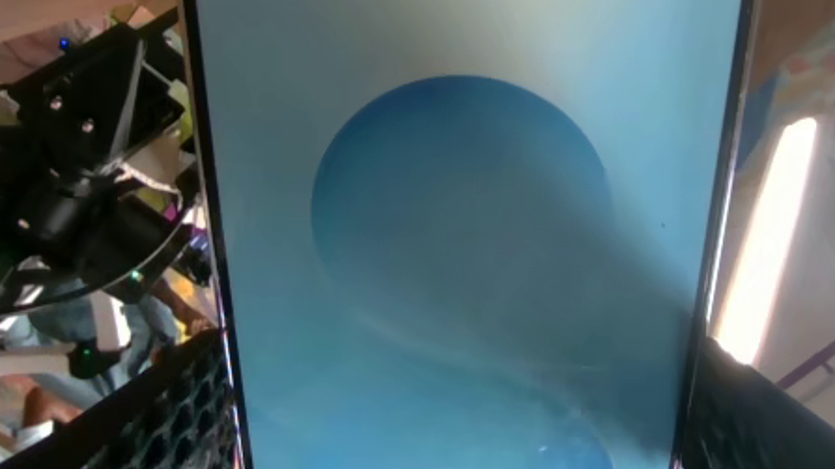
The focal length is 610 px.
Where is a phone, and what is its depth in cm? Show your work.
Location: (467, 14)
Opposite edges: (200, 167), (729, 167)
Apparent span = 729 - 200 = 529 px
True span ≈ 7.2 cm
Depth = focal length × true span / apparent span = 610 × 7.2 / 529 = 8.3 cm
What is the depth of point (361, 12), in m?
0.077
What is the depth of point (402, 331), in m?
0.090
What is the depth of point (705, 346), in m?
0.086
